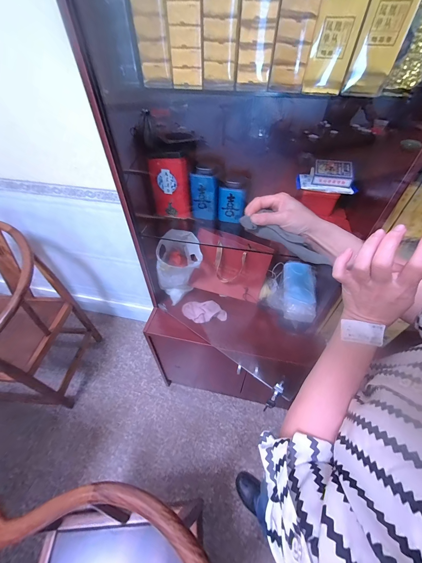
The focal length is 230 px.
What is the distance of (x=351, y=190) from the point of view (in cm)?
56.8

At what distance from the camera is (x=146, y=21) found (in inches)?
15.06

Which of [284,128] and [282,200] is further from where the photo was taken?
[284,128]

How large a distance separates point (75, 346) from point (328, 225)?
1.55 meters

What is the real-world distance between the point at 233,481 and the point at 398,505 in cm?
107.2

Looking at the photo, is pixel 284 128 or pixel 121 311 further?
pixel 284 128

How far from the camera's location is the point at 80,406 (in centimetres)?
115.2

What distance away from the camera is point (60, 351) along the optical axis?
4.490 feet

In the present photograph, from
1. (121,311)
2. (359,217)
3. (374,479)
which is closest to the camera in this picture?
(374,479)

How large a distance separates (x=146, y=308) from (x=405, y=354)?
4.296 feet

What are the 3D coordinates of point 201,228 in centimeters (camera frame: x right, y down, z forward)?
(-3.2, -18.8, 80.5)

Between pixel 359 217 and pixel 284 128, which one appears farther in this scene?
pixel 284 128

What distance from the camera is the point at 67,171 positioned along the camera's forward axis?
2.798ft

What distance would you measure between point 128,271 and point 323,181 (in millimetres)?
943

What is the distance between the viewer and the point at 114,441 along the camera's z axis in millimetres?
1063

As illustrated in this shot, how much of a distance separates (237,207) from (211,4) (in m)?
0.39

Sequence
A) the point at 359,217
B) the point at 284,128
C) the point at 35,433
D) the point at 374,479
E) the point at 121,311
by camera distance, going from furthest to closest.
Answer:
the point at 284,128, the point at 121,311, the point at 35,433, the point at 359,217, the point at 374,479

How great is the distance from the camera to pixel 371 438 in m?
0.20

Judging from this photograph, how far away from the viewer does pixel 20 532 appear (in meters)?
0.43

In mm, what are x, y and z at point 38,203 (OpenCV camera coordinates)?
(-729, -327, 951)

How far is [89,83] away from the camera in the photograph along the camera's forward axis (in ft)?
1.34

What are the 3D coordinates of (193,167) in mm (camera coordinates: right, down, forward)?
(-49, -313, 622)

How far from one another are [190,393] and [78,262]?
3.036 feet
